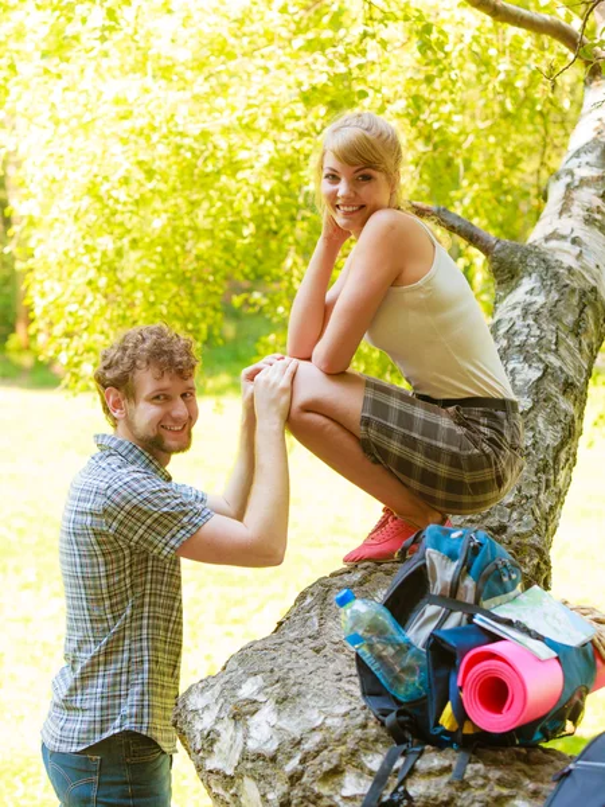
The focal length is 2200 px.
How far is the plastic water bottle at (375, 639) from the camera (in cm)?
374.6
